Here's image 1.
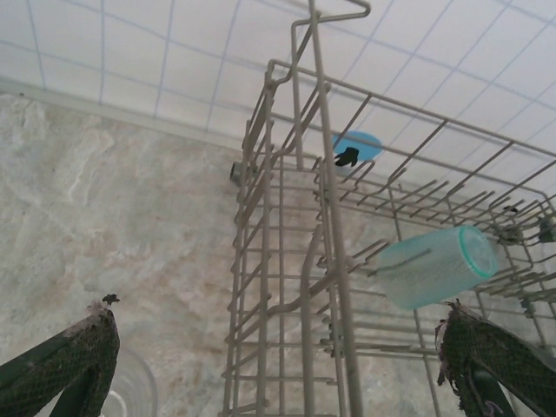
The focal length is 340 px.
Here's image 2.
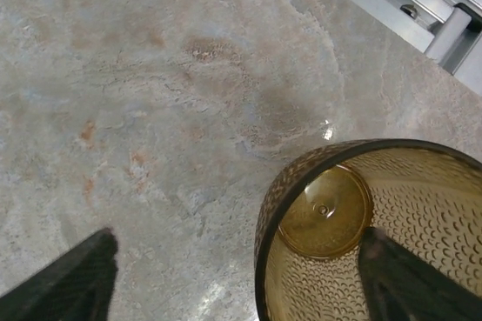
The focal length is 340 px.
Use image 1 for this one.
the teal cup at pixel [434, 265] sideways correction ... right: 6.0 in
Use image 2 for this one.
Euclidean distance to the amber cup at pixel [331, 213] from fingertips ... 3.3 in
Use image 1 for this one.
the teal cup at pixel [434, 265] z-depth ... 13.1 in
